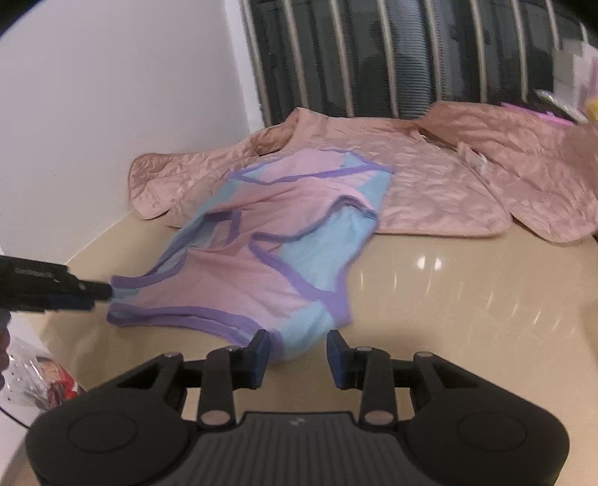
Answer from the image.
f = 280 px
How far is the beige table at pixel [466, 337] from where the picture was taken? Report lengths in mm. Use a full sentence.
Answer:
In camera coordinates, the beige table at pixel [466, 337] has a depth of 175mm.
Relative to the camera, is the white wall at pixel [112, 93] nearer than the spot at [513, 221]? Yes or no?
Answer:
No.
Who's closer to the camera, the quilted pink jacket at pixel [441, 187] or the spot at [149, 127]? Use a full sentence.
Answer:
Of the spot at [149, 127] and the quilted pink jacket at pixel [441, 187], the one nearer the lens is the quilted pink jacket at pixel [441, 187].
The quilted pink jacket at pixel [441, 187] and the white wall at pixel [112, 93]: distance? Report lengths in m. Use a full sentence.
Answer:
From the quilted pink jacket at pixel [441, 187] to the white wall at pixel [112, 93] it is 0.688m.
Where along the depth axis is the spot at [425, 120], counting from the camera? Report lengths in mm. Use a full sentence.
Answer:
The distance between the lens and the spot at [425, 120] is 559mm.
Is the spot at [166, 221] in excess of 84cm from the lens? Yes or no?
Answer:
No.
